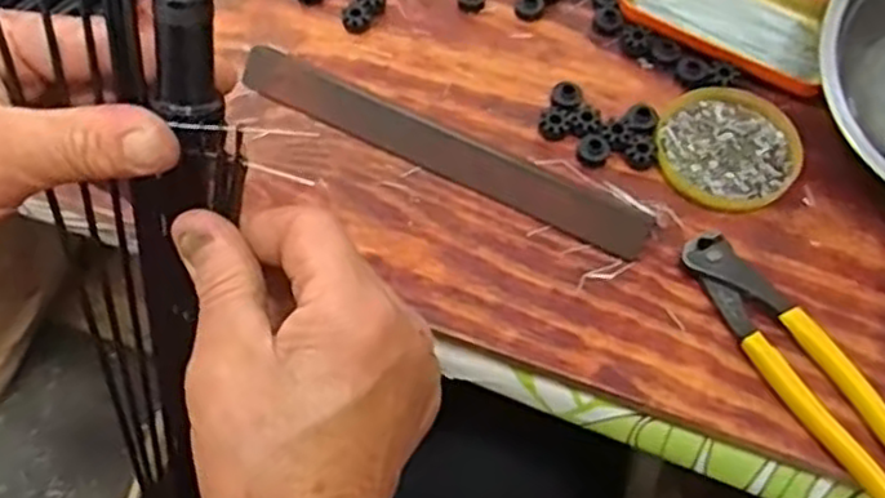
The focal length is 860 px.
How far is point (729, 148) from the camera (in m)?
0.52
